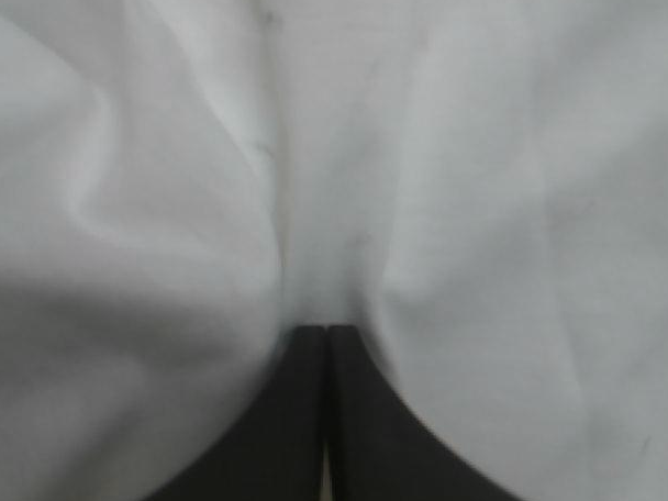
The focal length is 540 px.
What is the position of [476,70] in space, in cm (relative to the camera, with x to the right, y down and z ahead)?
(3.2, -4.1, 12.3)

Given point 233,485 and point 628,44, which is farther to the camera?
point 628,44

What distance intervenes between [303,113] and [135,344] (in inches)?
2.33

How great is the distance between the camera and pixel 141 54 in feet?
0.351

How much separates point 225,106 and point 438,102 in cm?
4.8

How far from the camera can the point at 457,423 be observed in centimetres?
13.5

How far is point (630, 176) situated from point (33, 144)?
131 mm

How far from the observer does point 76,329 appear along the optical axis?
0.108 meters

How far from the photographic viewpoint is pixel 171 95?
0.355ft

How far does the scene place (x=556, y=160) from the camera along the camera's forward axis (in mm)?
128

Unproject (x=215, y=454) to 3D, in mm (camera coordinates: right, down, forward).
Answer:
(-15, 26, 72)

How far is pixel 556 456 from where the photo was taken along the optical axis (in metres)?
0.140

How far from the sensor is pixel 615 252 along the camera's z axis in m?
0.134

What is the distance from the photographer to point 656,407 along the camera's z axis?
0.465 ft

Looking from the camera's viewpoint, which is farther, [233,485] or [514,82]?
[514,82]

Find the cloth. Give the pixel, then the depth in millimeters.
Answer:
(472, 151), 125 millimeters

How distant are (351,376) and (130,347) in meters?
0.047
